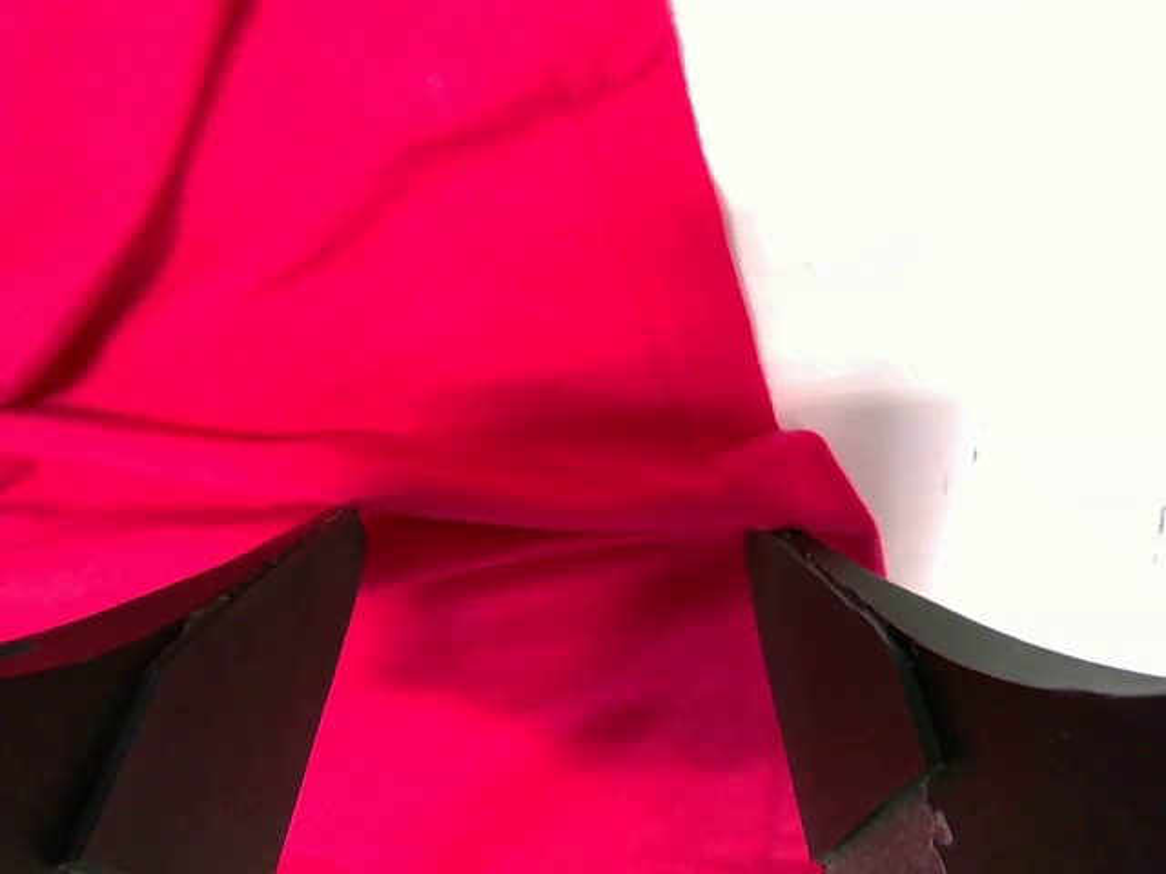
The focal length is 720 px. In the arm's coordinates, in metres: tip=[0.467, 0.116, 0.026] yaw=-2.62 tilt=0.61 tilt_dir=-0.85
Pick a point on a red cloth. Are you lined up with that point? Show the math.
Red cloth: pixel (387, 255)
Going straight down, the gripper lands at: (554, 524)
Offset right in the picture ≈ -0.034 m
Offset up in the picture ≈ 0.054 m
Picture right, in the arm's axes = (cos(yaw), sin(yaw)) = (cos(-2.62), sin(-2.62)) = (-0.867, -0.498)
Picture up, in the arm's axes = (-sin(yaw), cos(yaw)) = (0.498, -0.867)
Move = offset right × picture right + offset up × picture up = -0.034 × (-0.867, -0.498) + 0.054 × (0.498, -0.867) = (0.056, -0.030) m
New position = tip + move = (0.467, 0.116) + (0.056, -0.030) = (0.523, 0.086) m
Distance to move = √(0.056² + (-0.030)²) = 0.064 m
Lined up (within 0.02 m)? 0.064 ≥ 0.02, so no
